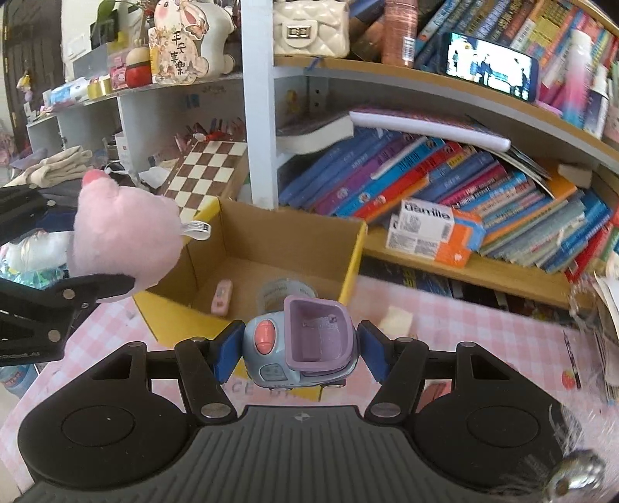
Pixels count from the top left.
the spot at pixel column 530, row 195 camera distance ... 367 millimeters
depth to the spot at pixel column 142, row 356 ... 77 millimeters
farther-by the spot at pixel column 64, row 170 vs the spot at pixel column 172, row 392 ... 72 millimeters
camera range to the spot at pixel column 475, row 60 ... 269 millimeters
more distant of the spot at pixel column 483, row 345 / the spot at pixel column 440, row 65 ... The spot at pixel column 483, row 345
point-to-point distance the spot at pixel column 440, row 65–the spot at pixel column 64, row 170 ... 640 millimeters
